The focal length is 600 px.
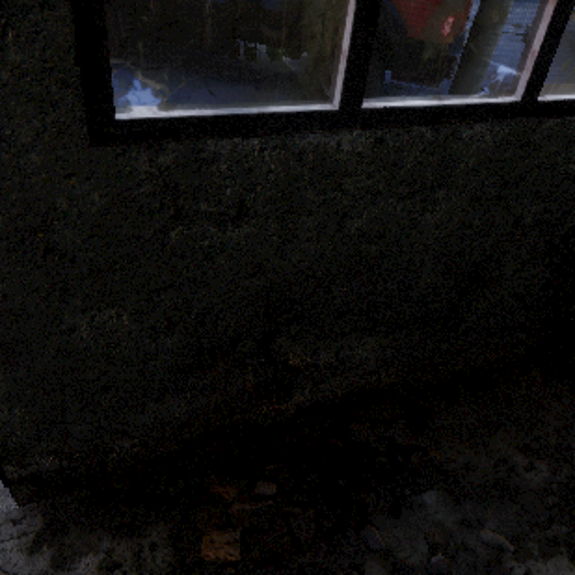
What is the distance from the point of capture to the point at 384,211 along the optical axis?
389 cm

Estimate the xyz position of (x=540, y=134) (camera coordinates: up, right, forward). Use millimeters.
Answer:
(980, 1693, 4041)

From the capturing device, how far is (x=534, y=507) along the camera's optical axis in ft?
15.0

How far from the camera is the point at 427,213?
4050 millimetres

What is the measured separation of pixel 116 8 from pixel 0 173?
8.49 m

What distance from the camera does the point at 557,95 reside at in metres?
4.02

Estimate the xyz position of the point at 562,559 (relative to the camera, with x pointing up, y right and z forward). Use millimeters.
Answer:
(-2092, 2123, 4203)

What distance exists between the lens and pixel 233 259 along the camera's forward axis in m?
3.63

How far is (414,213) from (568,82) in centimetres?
1214

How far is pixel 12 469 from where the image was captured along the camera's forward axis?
155 inches

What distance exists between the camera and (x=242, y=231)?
3.54 meters

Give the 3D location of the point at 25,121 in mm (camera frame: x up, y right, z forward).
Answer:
(678, -1109, 2751)

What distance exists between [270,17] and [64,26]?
830 cm

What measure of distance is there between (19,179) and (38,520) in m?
2.50

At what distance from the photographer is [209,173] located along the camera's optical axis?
3241mm

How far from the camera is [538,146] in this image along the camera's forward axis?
13.4 ft
